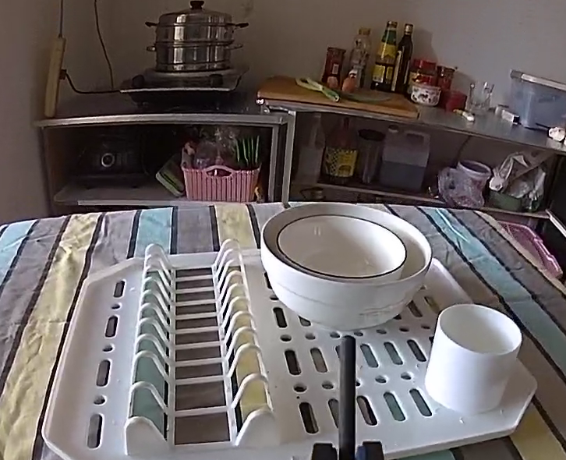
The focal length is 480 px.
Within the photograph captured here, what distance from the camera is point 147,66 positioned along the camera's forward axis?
1653 mm

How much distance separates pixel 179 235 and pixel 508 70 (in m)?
1.49

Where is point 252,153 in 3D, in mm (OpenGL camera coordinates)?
(-88, 222, -1368)

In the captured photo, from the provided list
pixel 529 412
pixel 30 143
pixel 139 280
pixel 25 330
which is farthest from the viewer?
pixel 30 143

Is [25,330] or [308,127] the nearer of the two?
[25,330]

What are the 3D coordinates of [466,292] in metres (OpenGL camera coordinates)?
(0.193, -0.062, -0.478)

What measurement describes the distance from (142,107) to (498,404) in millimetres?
1224

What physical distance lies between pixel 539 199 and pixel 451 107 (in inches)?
19.48

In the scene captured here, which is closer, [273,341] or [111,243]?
[273,341]

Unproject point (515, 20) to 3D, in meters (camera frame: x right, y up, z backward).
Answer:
(0.799, 0.812, -1.494)

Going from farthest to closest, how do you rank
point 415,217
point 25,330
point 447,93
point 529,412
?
point 447,93 → point 415,217 → point 25,330 → point 529,412

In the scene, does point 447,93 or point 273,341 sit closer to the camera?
point 273,341

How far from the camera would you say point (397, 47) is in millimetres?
1543

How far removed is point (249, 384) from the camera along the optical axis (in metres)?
0.32

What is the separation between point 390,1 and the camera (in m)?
1.52

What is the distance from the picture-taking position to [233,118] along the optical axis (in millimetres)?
1245

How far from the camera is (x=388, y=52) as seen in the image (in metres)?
1.55

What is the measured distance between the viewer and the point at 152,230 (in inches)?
23.47

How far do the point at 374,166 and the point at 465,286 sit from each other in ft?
3.84

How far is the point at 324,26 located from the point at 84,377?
1.51 m

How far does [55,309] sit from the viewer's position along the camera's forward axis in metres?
0.45

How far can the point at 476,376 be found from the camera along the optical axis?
31.5 cm

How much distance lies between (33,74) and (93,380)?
1154 mm
